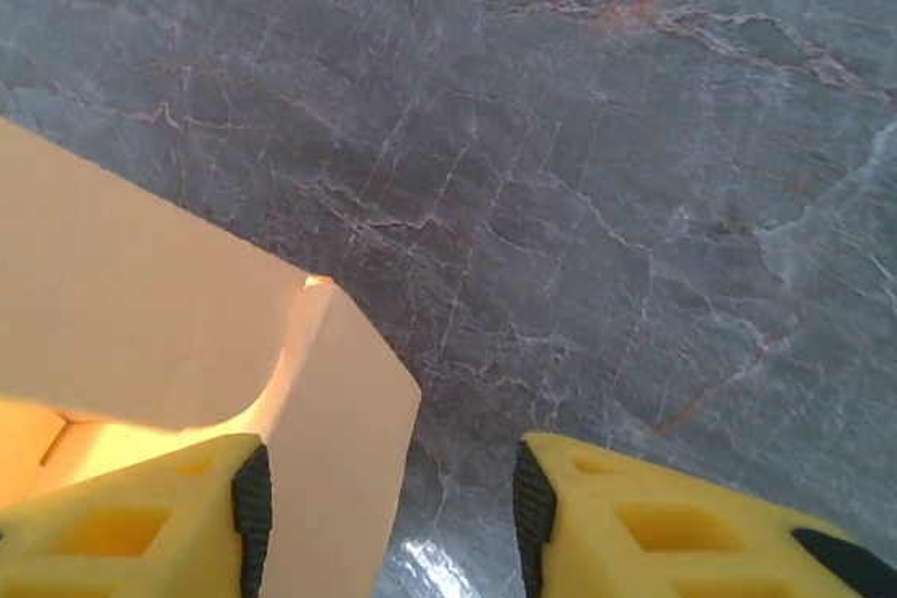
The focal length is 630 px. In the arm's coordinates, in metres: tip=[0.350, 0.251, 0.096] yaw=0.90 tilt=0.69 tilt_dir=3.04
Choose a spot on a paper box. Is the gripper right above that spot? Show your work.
Paper box: pixel (37, 283)
Going straight down, the gripper lands at: (511, 393)
Offset right in the picture: about -0.033 m
Offset up in the picture: about 0.025 m
Picture right, in the arm's axes = (cos(yaw), sin(yaw)) = (cos(0.90), sin(0.90)) = (0.622, 0.783)
Picture up, in the arm's axes = (-sin(yaw), cos(yaw)) = (-0.783, 0.622)
Move = offset right * picture right + offset up * picture up = -0.033 * (0.622, 0.783) + 0.025 * (-0.783, 0.622) = (-0.040, -0.010) m
New position = tip + move = (0.350, 0.251) + (-0.040, -0.010) = (0.310, 0.241) m
Distance to move = sqrt((-0.040)^2 + (-0.010)^2) = 0.041 m
Lined up (within 0.02 m)? 0.041 >= 0.02, so no
